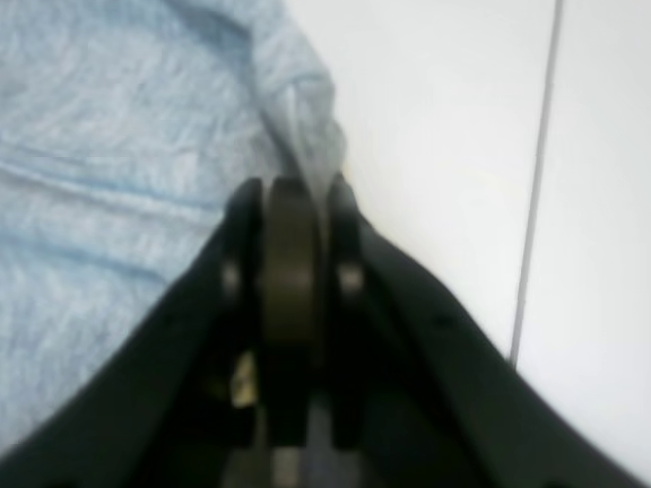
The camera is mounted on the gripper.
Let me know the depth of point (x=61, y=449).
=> 2.4 inches
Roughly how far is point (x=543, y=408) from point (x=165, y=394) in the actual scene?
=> 1.7 inches
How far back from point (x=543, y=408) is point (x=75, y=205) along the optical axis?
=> 2.8 inches
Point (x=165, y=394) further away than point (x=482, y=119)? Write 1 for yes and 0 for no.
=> 0
